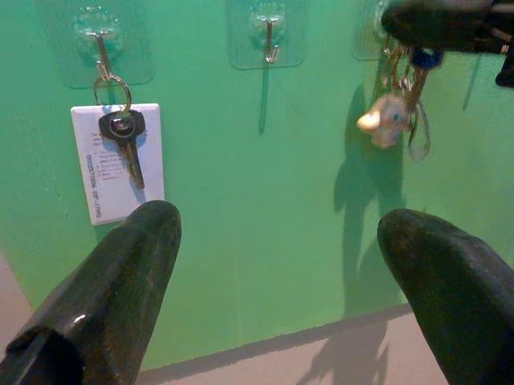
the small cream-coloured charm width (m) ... 0.034
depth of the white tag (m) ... 0.230
